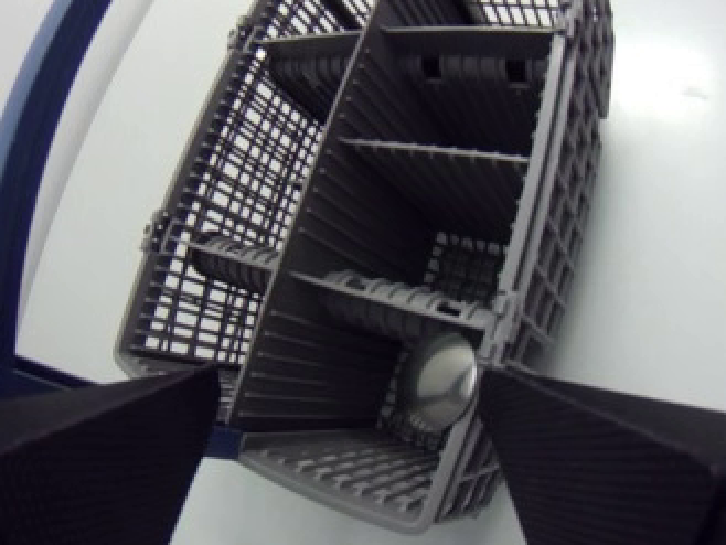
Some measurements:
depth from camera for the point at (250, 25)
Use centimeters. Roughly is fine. 21 centimeters from the camera.
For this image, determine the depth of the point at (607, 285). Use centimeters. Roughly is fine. Approximately 22 centimeters.
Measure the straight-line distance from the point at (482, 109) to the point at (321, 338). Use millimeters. Approximately 115 millimeters.
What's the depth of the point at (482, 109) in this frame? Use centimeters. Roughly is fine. 20 centimeters.
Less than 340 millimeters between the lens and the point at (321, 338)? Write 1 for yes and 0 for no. 1
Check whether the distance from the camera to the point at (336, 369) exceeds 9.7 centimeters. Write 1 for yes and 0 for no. 1
